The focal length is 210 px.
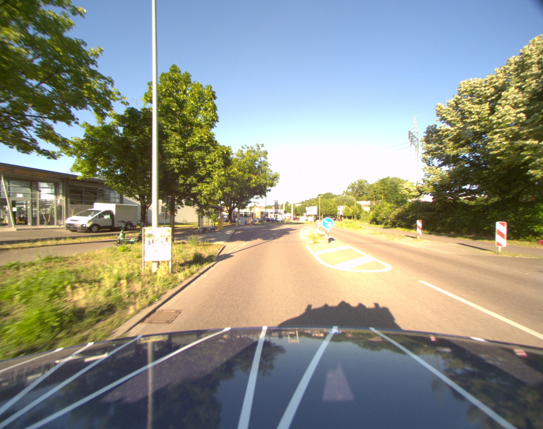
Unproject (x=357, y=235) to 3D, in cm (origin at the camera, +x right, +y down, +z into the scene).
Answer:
(745, 185, 1847)

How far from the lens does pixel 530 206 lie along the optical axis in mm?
12700

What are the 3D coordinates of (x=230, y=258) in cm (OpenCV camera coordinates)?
(-178, 188, 878)

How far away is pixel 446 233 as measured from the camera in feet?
61.7

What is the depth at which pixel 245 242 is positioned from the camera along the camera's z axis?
14248mm

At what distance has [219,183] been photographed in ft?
28.7

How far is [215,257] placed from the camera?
8396 millimetres

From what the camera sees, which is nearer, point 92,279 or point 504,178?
point 92,279

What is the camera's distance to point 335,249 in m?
10.2

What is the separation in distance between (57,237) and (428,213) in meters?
30.1

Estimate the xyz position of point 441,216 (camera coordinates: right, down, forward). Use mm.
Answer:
(15198, 235, 19265)

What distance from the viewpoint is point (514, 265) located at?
728 cm

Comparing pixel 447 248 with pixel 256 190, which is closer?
pixel 447 248

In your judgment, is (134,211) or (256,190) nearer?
(134,211)

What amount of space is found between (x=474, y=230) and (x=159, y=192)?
21.2m

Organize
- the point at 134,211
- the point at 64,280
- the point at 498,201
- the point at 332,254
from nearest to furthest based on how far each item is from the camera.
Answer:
the point at 64,280, the point at 332,254, the point at 498,201, the point at 134,211

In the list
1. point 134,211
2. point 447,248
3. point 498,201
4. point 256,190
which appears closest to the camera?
point 447,248

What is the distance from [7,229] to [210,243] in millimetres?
15778

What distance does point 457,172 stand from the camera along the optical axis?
51.6 feet

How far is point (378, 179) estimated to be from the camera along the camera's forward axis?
2676 inches

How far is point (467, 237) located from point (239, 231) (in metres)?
19.0

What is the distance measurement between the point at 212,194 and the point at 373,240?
11.8 m

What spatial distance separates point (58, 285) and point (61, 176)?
19.1 m
